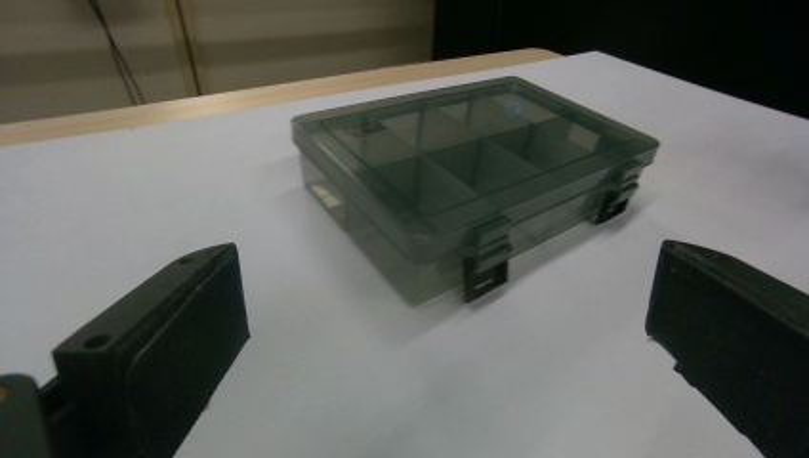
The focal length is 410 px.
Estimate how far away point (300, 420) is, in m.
0.153
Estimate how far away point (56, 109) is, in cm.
114.9
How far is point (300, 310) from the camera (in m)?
0.193
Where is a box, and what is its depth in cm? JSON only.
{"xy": [500, 195], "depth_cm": 20.0}
